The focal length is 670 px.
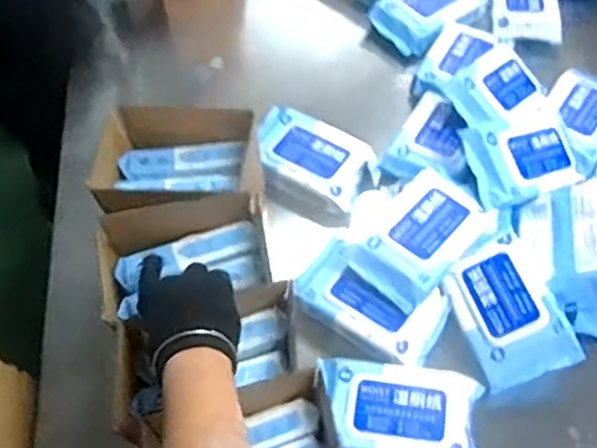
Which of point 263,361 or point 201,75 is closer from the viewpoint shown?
point 263,361

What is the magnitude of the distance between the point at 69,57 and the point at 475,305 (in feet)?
2.664

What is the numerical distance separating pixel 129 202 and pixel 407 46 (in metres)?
0.554

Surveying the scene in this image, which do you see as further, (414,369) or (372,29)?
(372,29)

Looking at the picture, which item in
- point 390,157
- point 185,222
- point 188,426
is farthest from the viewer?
point 390,157

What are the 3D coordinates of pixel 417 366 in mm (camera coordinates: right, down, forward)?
(130, 156, 719)

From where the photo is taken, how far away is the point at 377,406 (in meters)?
0.686

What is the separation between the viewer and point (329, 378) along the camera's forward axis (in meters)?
0.709

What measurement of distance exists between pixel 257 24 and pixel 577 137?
606 millimetres

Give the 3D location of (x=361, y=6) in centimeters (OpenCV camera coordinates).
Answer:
(10.5, -35.3, 113.8)

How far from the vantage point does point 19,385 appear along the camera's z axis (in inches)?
35.86

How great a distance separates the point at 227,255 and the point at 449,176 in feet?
1.083

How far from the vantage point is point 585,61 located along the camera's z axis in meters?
1.137

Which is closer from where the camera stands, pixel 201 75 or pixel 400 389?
pixel 400 389

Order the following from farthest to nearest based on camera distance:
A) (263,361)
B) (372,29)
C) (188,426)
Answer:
(372,29) > (263,361) > (188,426)

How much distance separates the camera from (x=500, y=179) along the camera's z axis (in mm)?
812

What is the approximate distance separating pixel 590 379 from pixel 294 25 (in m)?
0.787

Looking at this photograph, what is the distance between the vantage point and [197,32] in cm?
125.2

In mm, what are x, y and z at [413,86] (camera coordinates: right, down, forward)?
(172, -200, 1010)

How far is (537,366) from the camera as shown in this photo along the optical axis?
0.709 m

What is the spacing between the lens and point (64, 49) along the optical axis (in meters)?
1.175

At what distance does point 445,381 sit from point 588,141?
16.25 inches

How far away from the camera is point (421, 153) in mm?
885
